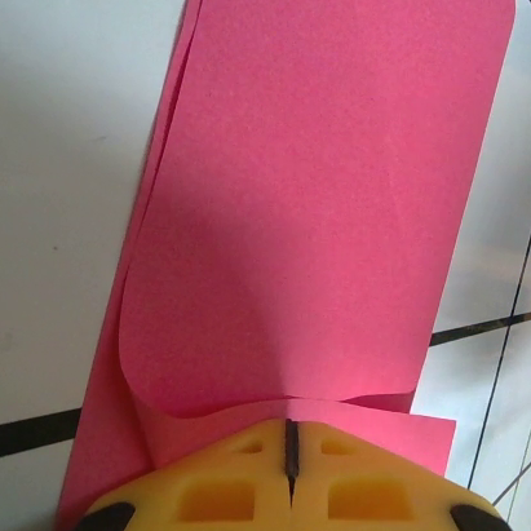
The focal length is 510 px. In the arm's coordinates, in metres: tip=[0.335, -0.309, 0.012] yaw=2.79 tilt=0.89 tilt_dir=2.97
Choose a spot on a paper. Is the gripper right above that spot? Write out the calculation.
Paper: at (313, 207)
Going straight down, the gripper lands at: (276, 439)
Offset right in the image ≈ 0.009 m
Offset up in the image ≈ 0.044 m
Image right, in the arm's axes = (cos(yaw), sin(yaw)) = (cos(2.79), sin(2.79)) = (-0.939, 0.344)
Image up, in the arm's axes = (-sin(yaw), cos(yaw)) = (-0.344, -0.939)
Move = offset right · image right + offset up · image up = 0.009 · (-0.939, 0.344) + 0.044 · (-0.344, -0.939) = (-0.024, -0.038) m
New position = tip + move = (0.335, -0.309) + (-0.024, -0.038) = (0.311, -0.347) m
Length of the move = √((-0.024)² + (-0.038)²) = 0.045 m
Lined up (within 0.02 m)? 0.045 ≥ 0.02, so no
